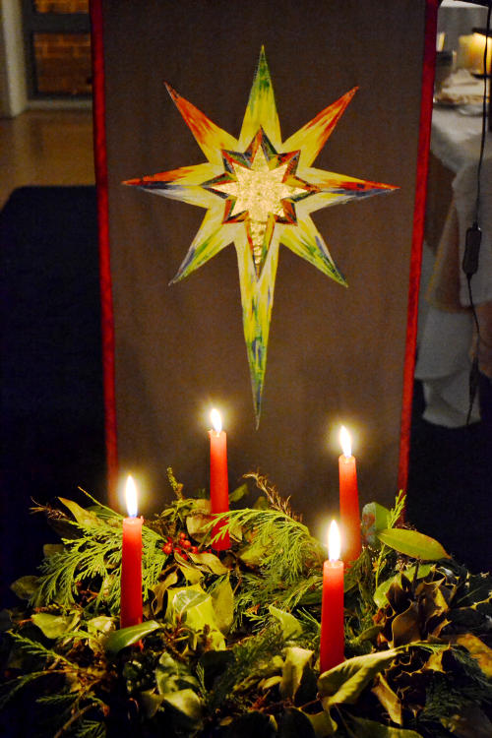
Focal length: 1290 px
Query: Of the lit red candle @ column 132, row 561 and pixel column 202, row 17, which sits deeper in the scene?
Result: Ranking the lit red candle @ column 132, row 561 and pixel column 202, row 17 by depth, the farther comes out as pixel column 202, row 17.
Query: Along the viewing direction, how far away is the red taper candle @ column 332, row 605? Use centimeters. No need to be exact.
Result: Along the camera's viewing axis, the red taper candle @ column 332, row 605 is 132 cm out.
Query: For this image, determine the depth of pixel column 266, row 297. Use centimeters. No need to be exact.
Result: The range from the camera to pixel column 266, row 297 is 175 cm.
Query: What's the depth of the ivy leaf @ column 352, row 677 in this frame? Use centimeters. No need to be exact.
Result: The ivy leaf @ column 352, row 677 lies at roughly 130 cm from the camera.
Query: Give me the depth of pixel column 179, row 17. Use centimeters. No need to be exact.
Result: The distance between the lens and pixel column 179, row 17 is 161 cm.
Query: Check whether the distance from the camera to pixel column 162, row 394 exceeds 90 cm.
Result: Yes
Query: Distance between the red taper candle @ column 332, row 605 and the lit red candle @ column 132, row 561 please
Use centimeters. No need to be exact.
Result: The direct distance between the red taper candle @ column 332, row 605 and the lit red candle @ column 132, row 561 works out to 21 cm.
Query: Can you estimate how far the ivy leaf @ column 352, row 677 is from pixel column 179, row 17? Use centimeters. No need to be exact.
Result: Pixel column 179, row 17 and the ivy leaf @ column 352, row 677 sit about 84 cm from each other.
